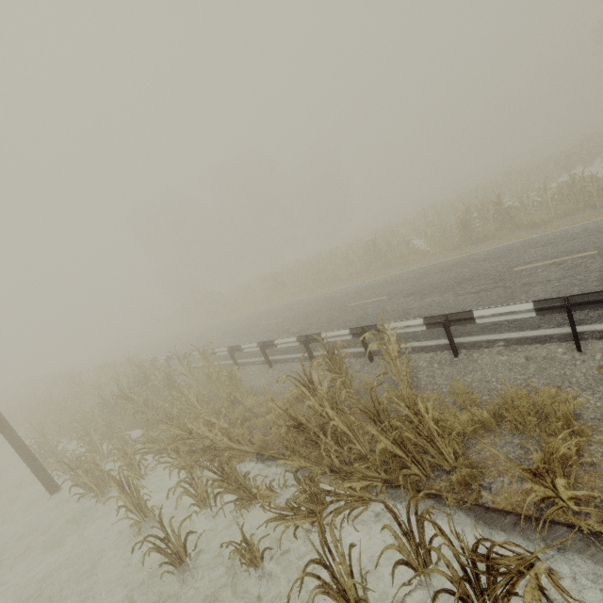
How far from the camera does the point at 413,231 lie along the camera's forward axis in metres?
23.0

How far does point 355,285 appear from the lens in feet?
52.5

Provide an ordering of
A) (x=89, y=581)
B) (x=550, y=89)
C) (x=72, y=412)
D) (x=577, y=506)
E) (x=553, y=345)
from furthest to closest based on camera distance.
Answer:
1. (x=550, y=89)
2. (x=72, y=412)
3. (x=89, y=581)
4. (x=553, y=345)
5. (x=577, y=506)

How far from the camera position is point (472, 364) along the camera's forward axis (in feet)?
19.9

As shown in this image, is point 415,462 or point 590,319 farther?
point 590,319

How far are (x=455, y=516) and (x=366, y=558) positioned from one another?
1.46 meters

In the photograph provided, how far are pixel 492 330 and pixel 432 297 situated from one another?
9.93 feet

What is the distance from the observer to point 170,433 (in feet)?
22.5

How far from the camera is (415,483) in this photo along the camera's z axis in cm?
438

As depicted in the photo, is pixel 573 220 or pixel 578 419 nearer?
pixel 578 419

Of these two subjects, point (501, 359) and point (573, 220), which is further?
point (573, 220)

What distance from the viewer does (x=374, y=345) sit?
19.1ft

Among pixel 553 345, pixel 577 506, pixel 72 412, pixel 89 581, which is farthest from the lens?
pixel 72 412

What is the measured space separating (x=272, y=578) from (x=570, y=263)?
30.9 ft

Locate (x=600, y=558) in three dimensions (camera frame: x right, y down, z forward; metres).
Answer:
(2.97, 2.55, 2.99)

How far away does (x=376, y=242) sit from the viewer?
1820 cm

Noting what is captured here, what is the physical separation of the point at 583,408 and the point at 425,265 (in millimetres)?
10313

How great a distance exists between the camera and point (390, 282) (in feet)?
43.8

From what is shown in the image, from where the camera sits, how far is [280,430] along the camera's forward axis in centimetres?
660

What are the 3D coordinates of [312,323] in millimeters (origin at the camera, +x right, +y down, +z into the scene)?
(448, 916, 12477)
